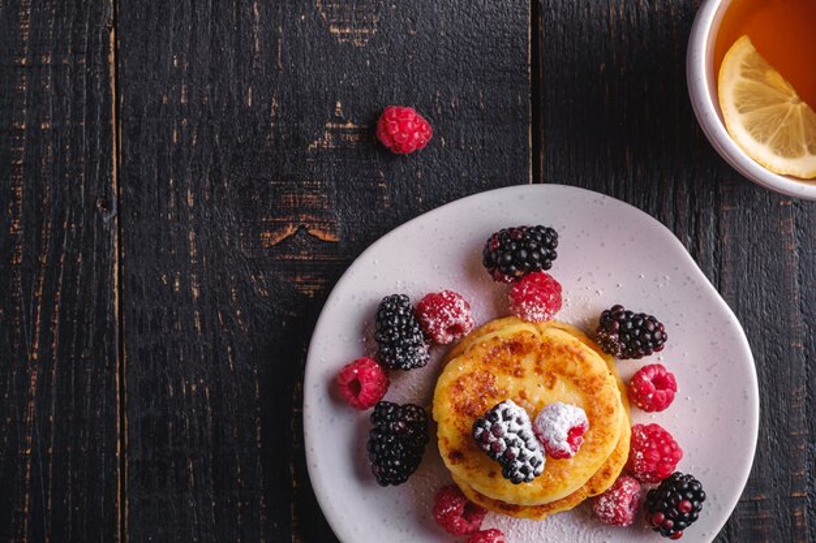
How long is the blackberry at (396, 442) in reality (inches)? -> Best guess, 1.2 inches.
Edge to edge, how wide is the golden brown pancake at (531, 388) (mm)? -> Somewhere near 73 millimeters.
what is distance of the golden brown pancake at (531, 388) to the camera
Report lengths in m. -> Around 0.500 meters.
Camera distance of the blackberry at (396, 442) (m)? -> Approximately 0.499 meters.
